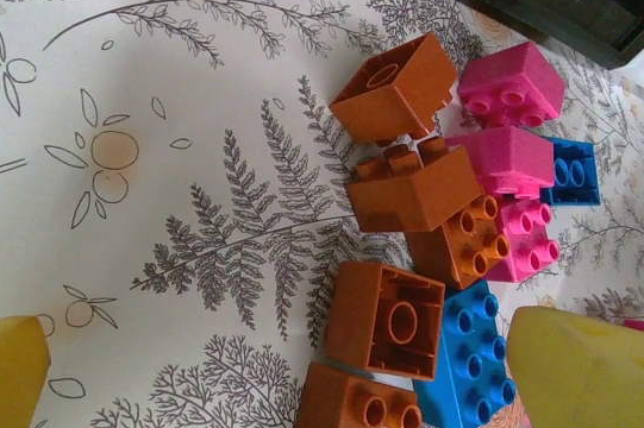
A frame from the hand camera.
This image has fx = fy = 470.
Query: With the orange-brown lego at (349, 411) as the fixed target, is the orange lego at (383, 328) moved down or up in the image?
1. down 2. up
Result: 1.
Query: Which direction, right or left, gets the blue lego at (576, 183) over to the orange-brown lego at (349, 411)?
1. right 2. left
Result: 2.
Query: Which side of the orange lego at (383, 328) is the blue lego at (576, 183) on in the image, left or right?
1. left 2. right
Result: 2.
Query: would the orange lego at (383, 328) travel farther from the camera or closer to it on its way to the blue lego at (576, 183)?
1. farther 2. closer
Result: 1.
Query: From the blue lego at (576, 183), is the orange-brown lego at (349, 411) down or up in the frame?
1. up 2. down
Result: 2.
